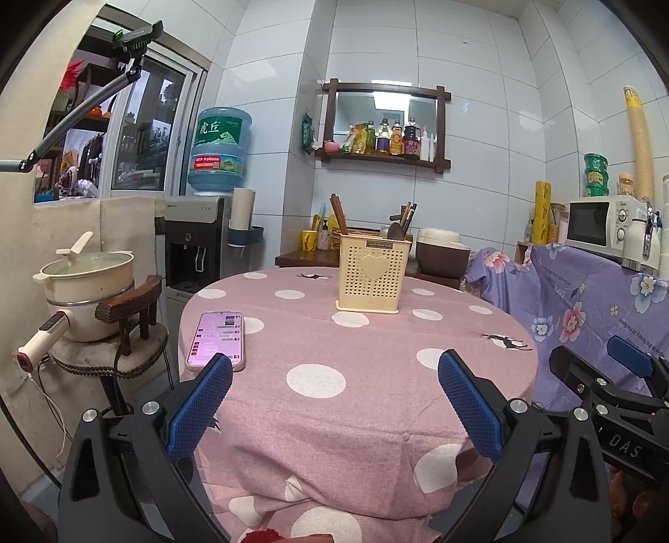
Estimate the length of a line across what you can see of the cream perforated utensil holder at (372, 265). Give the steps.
Real span ≈ 13.3 cm
Opposite edges: (339, 272), (403, 276)
Apparent span = √((403 − 339)² + (276 − 272)²) = 64 px
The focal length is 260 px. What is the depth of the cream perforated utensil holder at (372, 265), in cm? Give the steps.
Depth = focal length × real span / apparent span = 260 × 13.3 / 64 = 54.0 cm
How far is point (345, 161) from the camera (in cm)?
139.6
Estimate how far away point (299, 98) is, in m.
1.016
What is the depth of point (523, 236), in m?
1.252
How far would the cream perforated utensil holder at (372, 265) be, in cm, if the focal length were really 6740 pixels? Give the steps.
Depth = focal length × real span / apparent span = 6740 × 13.3 / 64 = 1400.7 cm
